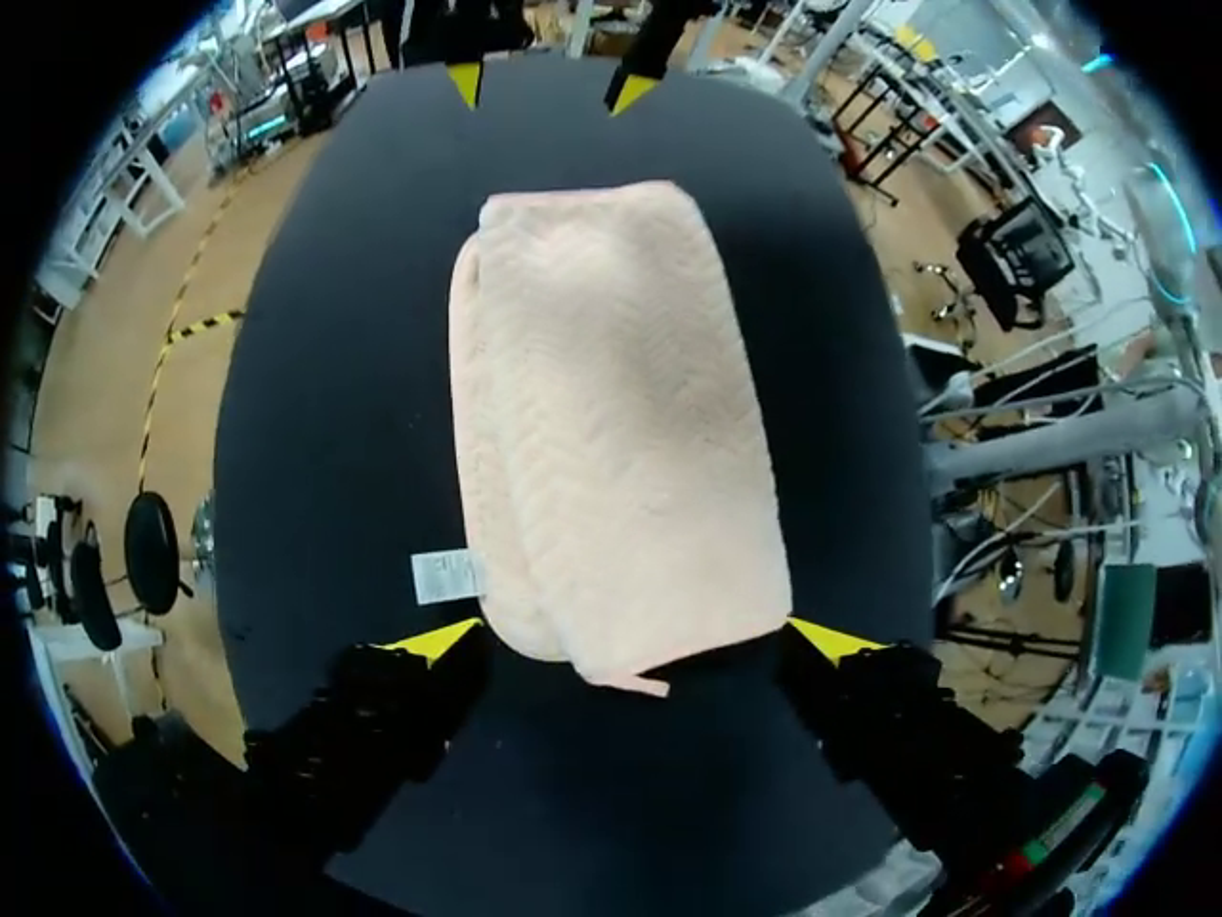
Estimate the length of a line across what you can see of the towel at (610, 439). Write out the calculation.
True size ~ 20.4 cm
Edges: (457, 465), (760, 415)
Size in pixels = sqrt((760 - 457)**2 + (465 - 415)**2) = 307 px
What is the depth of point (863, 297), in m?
0.353
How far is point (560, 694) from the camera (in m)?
0.244
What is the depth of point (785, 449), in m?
0.300
